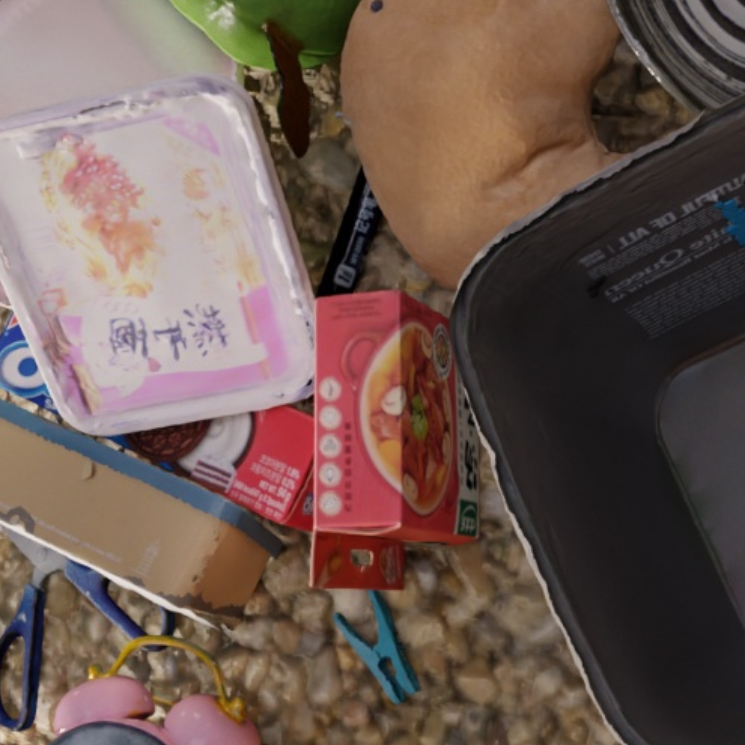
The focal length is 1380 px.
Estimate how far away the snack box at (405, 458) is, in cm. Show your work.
Opposite edges: (397, 290), (391, 591)
True size: about 13.9 cm
Size in pixels = sqrt((397 - 391)^2 + (591 - 290)^2) = 301 px
Distance from the camera = focal length * true size / size in pixels = 1380 * 13.9 / 301 = 63.7 cm
